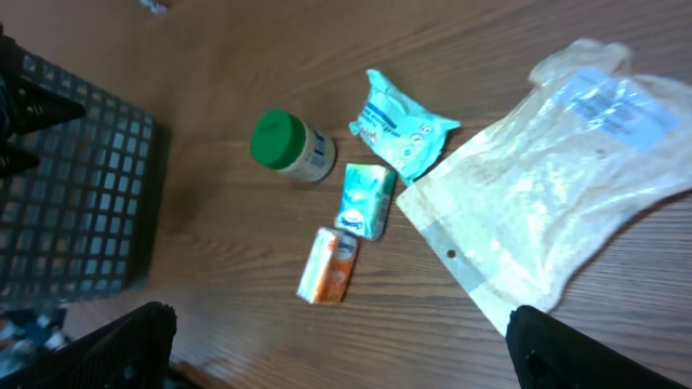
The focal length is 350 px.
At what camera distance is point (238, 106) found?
23.14 inches

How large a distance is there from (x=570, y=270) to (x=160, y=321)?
10.58 inches

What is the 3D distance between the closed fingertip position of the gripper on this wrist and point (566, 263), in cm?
23.0

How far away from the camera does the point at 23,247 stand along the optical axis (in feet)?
1.597

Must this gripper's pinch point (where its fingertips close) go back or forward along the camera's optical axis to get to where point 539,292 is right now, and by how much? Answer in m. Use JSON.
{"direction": "forward", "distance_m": 0.168}

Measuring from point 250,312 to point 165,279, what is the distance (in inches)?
8.81

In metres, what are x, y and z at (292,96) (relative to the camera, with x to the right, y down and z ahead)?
(-0.074, -0.141, 0.513)

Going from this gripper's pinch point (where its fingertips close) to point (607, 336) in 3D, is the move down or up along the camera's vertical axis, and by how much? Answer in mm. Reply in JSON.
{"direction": "down", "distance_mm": 70}

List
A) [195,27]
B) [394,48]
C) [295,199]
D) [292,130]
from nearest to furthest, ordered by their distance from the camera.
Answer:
[292,130]
[394,48]
[295,199]
[195,27]

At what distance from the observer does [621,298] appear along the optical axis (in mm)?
253

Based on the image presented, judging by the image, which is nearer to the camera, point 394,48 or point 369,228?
point 369,228

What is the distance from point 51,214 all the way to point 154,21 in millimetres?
610

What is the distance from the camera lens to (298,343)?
0.409m

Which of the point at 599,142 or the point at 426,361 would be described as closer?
the point at 599,142

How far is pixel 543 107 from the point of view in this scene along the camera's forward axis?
0.290 meters

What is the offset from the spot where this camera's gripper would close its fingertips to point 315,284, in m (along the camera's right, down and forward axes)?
(-0.028, 0.057, 0.258)

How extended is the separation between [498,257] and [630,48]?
0.664 feet

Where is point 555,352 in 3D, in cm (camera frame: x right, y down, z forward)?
(4.5, 3.4, 7.4)

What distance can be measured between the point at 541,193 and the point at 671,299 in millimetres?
106

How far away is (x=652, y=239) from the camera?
0.250 metres

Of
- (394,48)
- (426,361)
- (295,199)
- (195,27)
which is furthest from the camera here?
(195,27)

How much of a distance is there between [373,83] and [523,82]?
0.150 meters

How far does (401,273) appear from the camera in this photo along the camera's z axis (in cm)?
35.6

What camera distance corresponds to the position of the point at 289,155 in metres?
0.379

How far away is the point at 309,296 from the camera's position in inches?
13.90

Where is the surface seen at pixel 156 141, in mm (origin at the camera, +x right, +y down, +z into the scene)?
(-384, -107, 719)

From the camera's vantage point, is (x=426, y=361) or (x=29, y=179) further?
(x=29, y=179)
